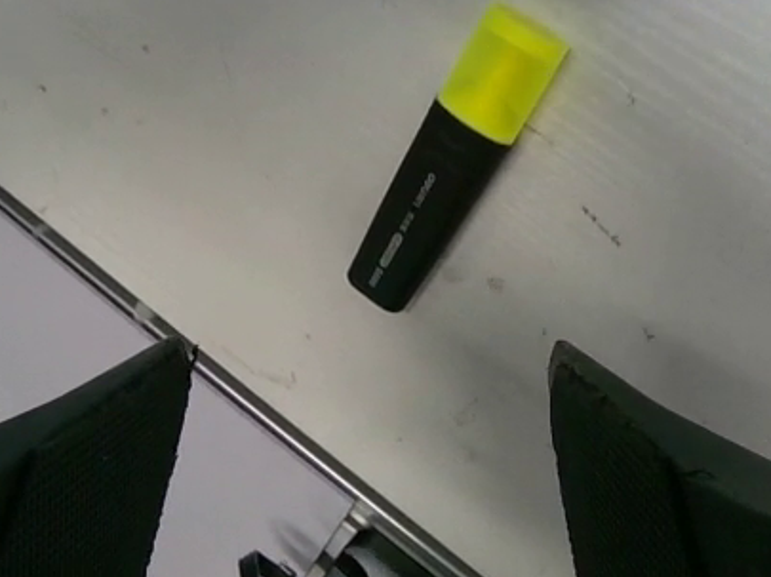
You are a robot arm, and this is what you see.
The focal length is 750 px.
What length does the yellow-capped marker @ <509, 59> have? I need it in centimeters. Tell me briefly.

Along its longest axis, the yellow-capped marker @ <509, 59> measures 10.4 cm.

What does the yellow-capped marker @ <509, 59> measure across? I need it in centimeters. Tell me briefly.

In reality, the yellow-capped marker @ <509, 59> is 2.5 cm wide.

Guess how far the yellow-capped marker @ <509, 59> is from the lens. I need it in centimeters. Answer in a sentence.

The picture puts the yellow-capped marker @ <509, 59> at a depth of 20.7 cm.

